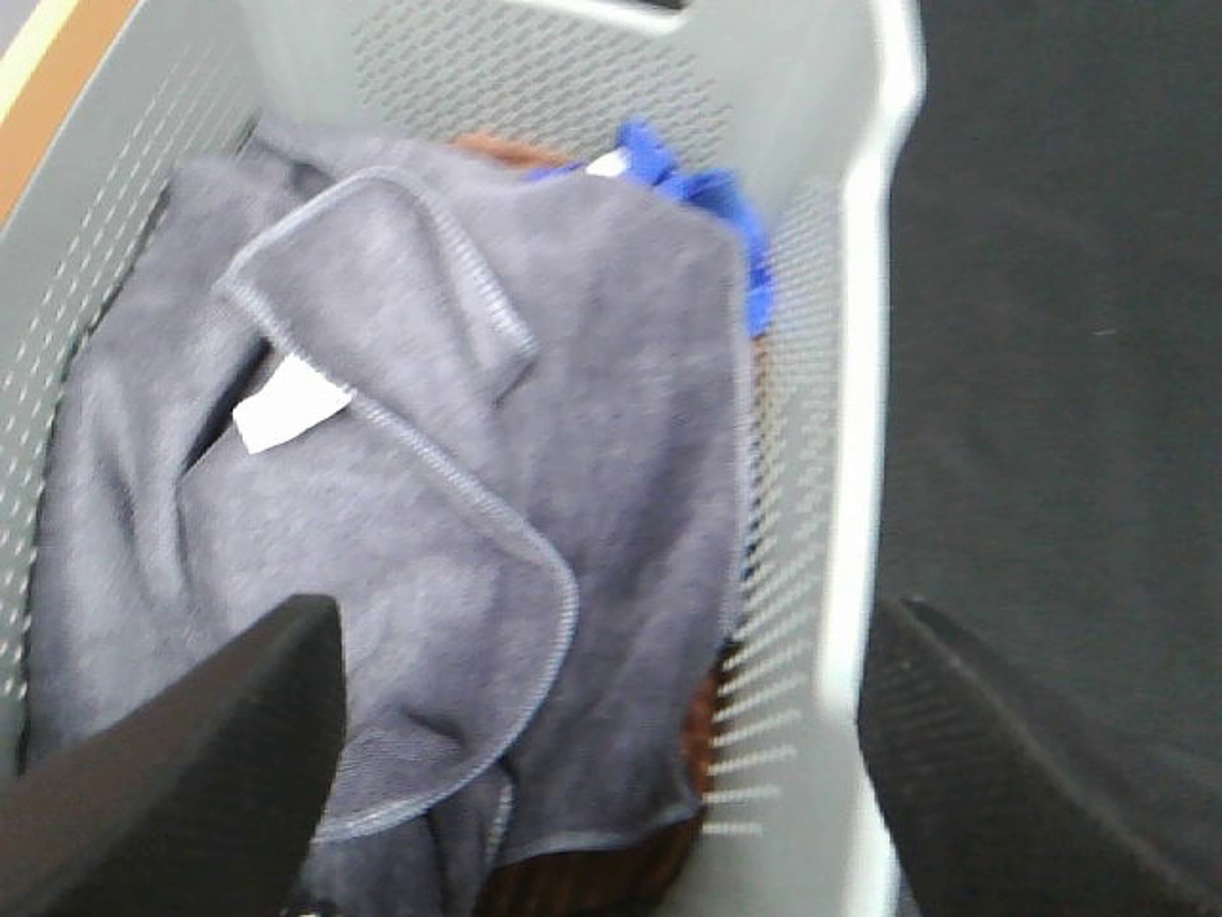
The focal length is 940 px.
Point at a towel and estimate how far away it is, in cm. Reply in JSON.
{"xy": [384, 518], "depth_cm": 33.9}
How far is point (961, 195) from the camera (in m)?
0.540
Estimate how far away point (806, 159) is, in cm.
39.8
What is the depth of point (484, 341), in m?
0.330
